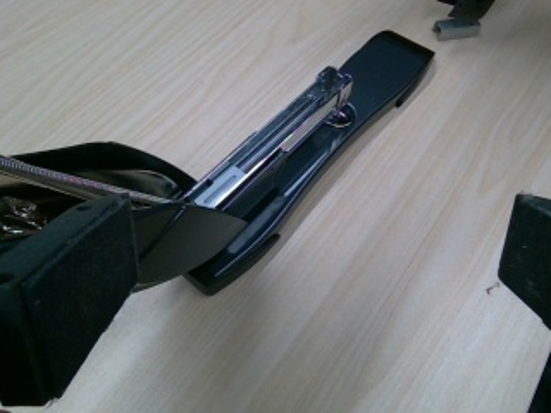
### how far away is the spot at column 445, row 310 from the camera in this shot
Give it in millimetres. Number only.
193

### Which lies at a shorter distance from the camera: the spot at column 136, row 69 or the spot at column 398, row 215?
spot at column 398, row 215

### Which one is more in the foreground, the spot at column 19, row 228 or the spot at column 204, row 50?
spot at column 19, row 228

### Please report the distance between the lens and the spot at column 68, row 276. Give it in millimetres. Number only.
66

### Estimate how far from the lens the spot at column 550, row 350 is. Give it in millimetres. Number only.
182

### I'm wondering how far the spot at column 445, row 310 is from the spot at column 204, row 50. Give it in millimetres. Number only.
253

### How far does the spot at column 136, row 69 sit from the spot at column 550, row 350 in millimetres? Number only.
322

